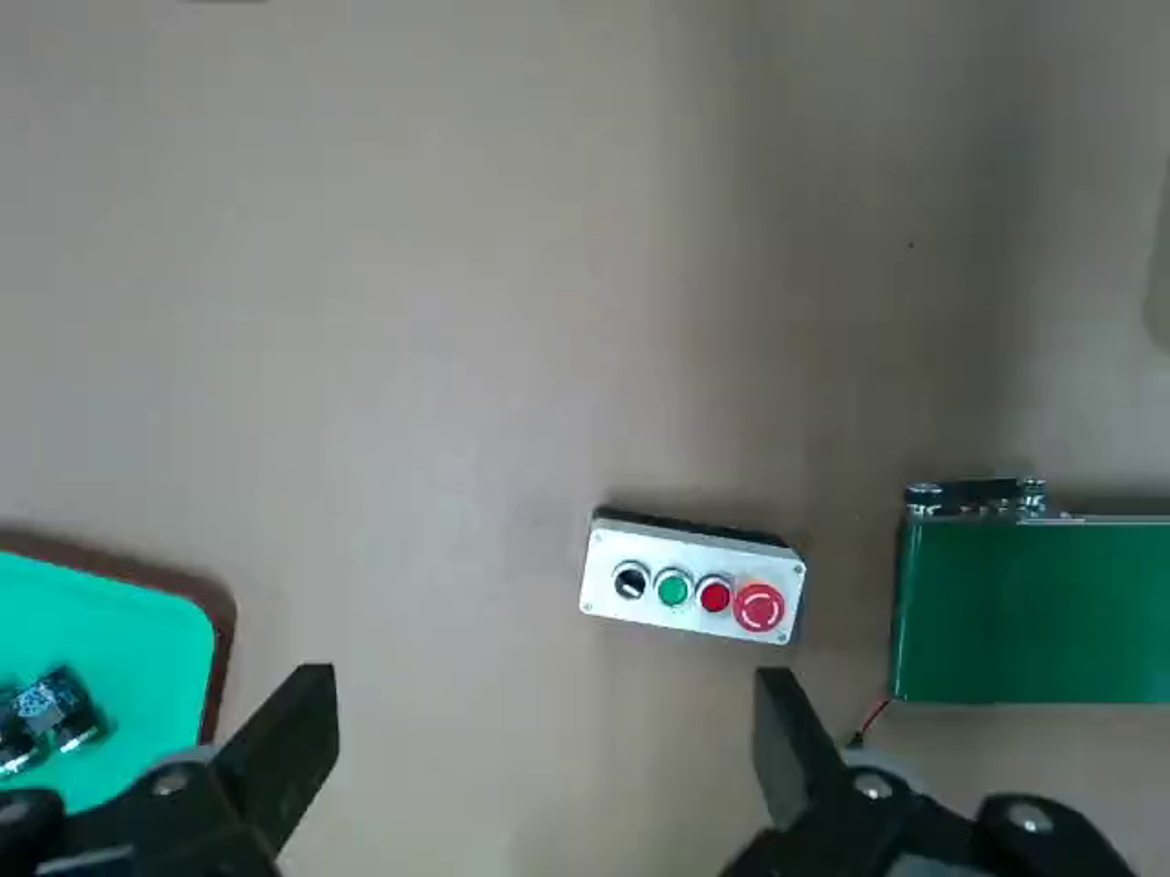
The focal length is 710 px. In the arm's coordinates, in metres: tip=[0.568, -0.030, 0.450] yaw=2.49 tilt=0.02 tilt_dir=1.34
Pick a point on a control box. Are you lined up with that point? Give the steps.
Control box: at (655, 570)
Spot straight below the gripper: (583, 431)
Error right in the picture ~ 0.057 m
Error up in the picture ~ -0.103 m
Picture right, in the arm's axes = (cos(yaw), sin(yaw)) = (cos(2.49), sin(2.49)) = (-0.795, 0.606)
Picture up, in the arm's axes = (-sin(yaw), cos(yaw)) = (-0.606, -0.795)
Move = error right * picture right + error up * picture up = 0.057 * (-0.795, 0.606) + (-0.103) * (-0.606, -0.795) = (0.017, 0.116) m
Target = tip + move = (0.568, -0.030) + (0.017, 0.116) = (0.585, 0.086) m
Distance to move = sqrt(0.017**2 + 0.116**2) = 0.117 m
Lined up (within 0.02 m)? 0.117 >= 0.02, so no
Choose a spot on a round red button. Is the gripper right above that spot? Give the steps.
Round red button: at (757, 607)
Spot straight below the gripper: (583, 431)
Error right in the picture ~ 0.132 m
Error up in the picture ~ -0.126 m
Picture right, in the arm's axes = (cos(yaw), sin(yaw)) = (cos(2.49), sin(2.49)) = (-0.795, 0.606)
Picture up, in the arm's axes = (-sin(yaw), cos(yaw)) = (-0.606, -0.795)
Move = error right * picture right + error up * picture up = 0.132 * (-0.795, 0.606) + (-0.126) * (-0.606, -0.795) = (-0.029, 0.180) m
Target = tip + move = (0.568, -0.030) + (-0.029, 0.180) = (0.539, 0.150) m
Distance to move = sqrt((-0.029)**2 + 0.180**2) = 0.182 m
Lined up (within 0.02 m)? 0.182 >= 0.02, so no
